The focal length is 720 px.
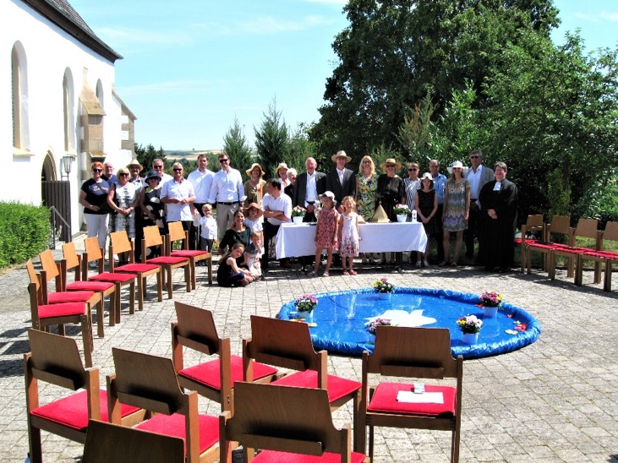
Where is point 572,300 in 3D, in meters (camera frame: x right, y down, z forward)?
(4.25, 1.11, 11.58)

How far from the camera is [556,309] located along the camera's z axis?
10817 mm

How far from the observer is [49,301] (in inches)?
333

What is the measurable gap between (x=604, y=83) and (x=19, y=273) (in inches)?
495

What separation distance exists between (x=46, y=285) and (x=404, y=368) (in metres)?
4.77

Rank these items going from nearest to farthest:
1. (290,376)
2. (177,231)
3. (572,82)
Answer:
(290,376), (177,231), (572,82)

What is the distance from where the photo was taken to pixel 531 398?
6.74m

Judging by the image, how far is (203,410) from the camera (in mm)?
6319

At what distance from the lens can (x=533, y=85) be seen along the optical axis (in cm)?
1537

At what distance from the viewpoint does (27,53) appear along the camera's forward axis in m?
21.6

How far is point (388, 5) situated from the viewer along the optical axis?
40880 mm

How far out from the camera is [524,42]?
56.6 ft

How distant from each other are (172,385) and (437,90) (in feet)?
124

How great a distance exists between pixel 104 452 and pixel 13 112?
2066 cm

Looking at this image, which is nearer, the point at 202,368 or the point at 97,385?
the point at 97,385

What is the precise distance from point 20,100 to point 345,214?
12.7m

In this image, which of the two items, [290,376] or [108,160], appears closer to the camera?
[290,376]

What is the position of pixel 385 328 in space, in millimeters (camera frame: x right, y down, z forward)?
(553, 696, 5165)

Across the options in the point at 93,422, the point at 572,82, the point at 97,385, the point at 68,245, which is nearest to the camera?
the point at 93,422

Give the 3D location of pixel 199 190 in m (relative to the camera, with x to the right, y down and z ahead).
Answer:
(-2.24, -0.84, 14.76)

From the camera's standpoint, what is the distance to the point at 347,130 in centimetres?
4288

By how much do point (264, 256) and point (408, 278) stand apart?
2855mm

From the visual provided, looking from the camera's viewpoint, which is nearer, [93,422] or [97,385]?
[93,422]
